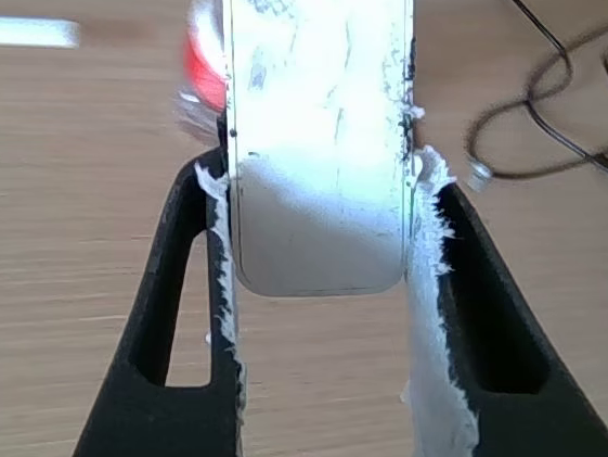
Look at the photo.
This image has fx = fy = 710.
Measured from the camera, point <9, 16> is 43.2 cm away.
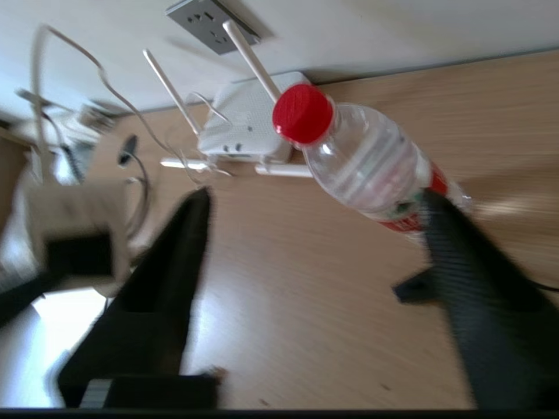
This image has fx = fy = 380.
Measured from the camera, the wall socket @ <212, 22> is 46.1 cm away.
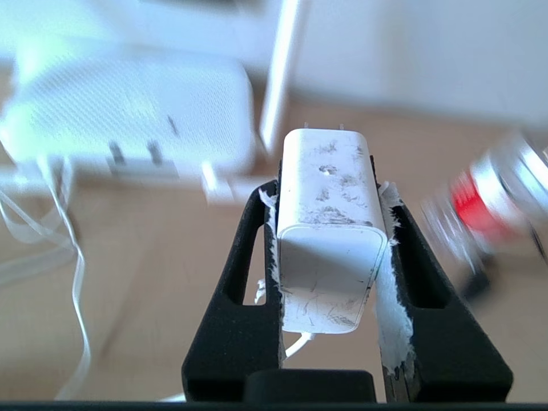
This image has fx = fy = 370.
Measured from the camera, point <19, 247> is 33.9 cm away.
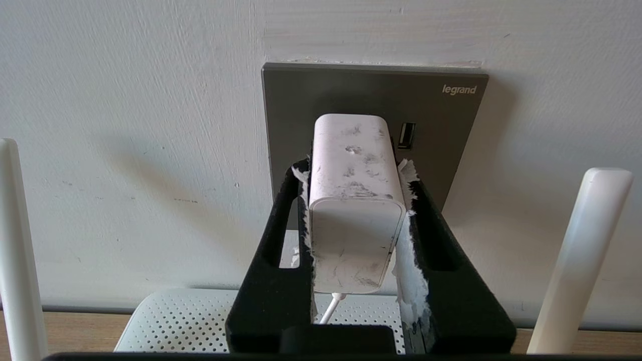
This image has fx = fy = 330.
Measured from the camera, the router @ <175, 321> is 21.4 cm away.
